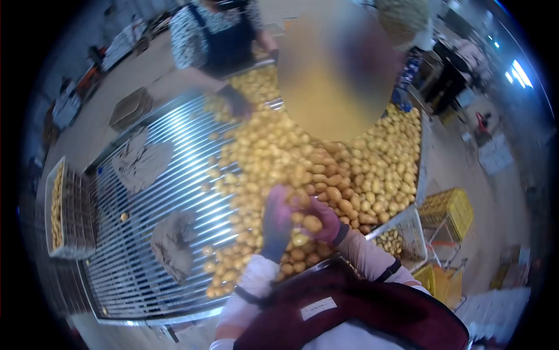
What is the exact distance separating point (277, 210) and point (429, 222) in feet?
3.94

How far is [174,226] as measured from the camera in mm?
558

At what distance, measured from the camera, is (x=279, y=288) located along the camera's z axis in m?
0.42

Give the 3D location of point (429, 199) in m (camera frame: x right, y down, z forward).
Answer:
(1.166, 0.169, 1.147)

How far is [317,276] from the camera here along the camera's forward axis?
470 millimetres

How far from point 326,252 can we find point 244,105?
2.068 feet

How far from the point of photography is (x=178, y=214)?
1.905 feet

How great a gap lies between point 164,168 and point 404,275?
0.92 meters

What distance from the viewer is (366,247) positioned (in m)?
0.39

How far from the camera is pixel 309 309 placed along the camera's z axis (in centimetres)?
26.1

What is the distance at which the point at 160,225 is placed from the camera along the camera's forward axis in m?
0.57

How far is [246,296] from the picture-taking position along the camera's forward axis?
1.110ft

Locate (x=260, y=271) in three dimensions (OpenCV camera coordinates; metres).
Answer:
(-0.068, 0.214, 0.372)

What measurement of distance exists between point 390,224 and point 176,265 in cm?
79.4

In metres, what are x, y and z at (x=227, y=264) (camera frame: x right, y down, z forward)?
(-0.205, 0.282, 0.522)

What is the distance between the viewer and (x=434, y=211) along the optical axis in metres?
0.95

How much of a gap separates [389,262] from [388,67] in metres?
0.89

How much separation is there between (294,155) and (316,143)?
10.8 cm
